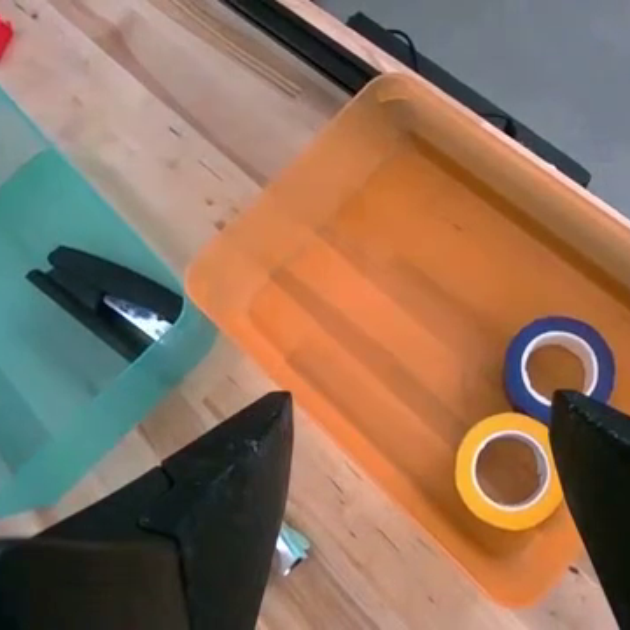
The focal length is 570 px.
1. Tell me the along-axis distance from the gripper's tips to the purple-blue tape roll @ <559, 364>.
217 millimeters.
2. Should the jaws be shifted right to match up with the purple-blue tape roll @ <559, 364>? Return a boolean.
True
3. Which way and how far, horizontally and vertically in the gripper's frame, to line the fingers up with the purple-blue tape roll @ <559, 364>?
Right: 101 millimeters; down: 94 millimeters.
